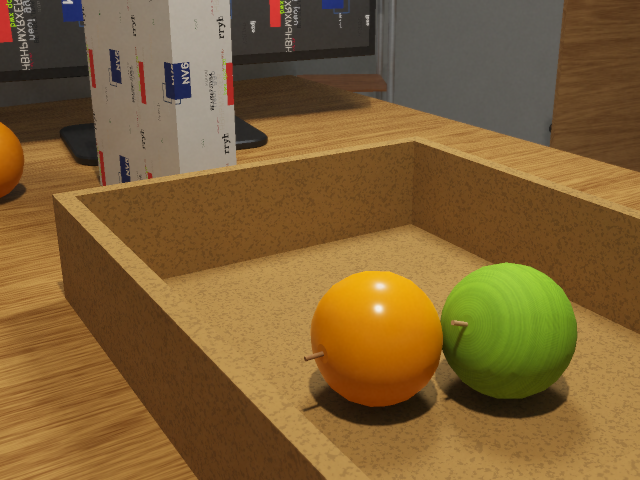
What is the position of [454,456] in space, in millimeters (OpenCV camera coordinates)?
(64, 103, 393)

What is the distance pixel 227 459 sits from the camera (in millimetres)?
341

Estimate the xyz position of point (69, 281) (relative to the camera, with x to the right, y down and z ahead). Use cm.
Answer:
(-16.6, 2.8, 54.6)

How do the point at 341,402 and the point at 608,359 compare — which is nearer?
the point at 341,402

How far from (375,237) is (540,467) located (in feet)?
1.01

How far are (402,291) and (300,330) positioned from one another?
0.12 metres

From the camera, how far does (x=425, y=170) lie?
2.180ft

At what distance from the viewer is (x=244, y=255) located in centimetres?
61.9

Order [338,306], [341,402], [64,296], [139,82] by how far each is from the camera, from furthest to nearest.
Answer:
1. [139,82]
2. [64,296]
3. [341,402]
4. [338,306]

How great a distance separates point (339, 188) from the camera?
645 mm

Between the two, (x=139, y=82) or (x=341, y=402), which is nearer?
(x=341, y=402)

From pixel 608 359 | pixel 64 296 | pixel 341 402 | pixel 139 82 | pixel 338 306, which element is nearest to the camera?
pixel 338 306

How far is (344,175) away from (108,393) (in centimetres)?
27.1

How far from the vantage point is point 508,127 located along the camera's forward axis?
372.6 centimetres

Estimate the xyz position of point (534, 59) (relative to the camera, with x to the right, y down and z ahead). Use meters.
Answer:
(0.926, -0.779, 3.551)

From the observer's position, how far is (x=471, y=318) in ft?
1.36

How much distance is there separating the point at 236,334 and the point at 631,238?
248 millimetres

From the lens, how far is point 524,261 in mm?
585

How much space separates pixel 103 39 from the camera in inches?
28.79

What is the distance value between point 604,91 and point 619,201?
129.9 cm

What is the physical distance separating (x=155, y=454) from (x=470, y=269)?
291 mm

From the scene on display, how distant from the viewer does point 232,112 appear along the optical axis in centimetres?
69.6

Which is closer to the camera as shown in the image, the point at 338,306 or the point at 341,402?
the point at 338,306
